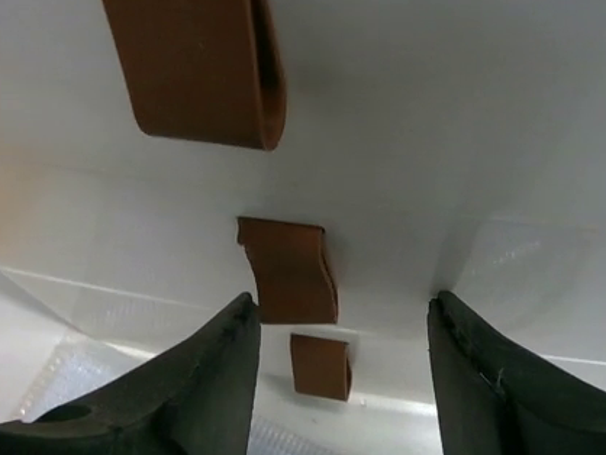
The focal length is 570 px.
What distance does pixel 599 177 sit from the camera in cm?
8.8

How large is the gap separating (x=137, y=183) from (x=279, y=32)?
2.26 inches

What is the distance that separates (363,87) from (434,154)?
0.058ft

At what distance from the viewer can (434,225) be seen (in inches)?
4.36

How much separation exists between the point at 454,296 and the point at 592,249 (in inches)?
1.51

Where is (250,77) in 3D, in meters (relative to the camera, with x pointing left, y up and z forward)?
(0.007, 0.019, 0.074)

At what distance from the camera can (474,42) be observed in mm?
71

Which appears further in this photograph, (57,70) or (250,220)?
(250,220)

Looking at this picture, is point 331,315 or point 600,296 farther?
point 331,315

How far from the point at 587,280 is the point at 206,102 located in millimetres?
88

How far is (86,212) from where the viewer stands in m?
0.140

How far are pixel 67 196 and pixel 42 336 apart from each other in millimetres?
164

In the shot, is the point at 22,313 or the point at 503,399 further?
the point at 22,313

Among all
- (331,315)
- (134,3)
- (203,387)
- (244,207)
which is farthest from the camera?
(331,315)

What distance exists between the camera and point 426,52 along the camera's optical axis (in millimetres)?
74

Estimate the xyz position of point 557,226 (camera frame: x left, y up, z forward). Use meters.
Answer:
(-0.047, 0.000, 0.102)

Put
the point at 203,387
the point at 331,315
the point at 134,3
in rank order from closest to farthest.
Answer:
the point at 134,3 → the point at 203,387 → the point at 331,315

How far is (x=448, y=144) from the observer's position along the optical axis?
8.9 cm

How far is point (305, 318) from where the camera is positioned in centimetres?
14.7

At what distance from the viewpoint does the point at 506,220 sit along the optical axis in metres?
0.104

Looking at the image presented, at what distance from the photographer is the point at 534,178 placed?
9.2cm

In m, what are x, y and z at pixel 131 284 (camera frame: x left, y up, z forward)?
(0.053, -0.018, 0.181)
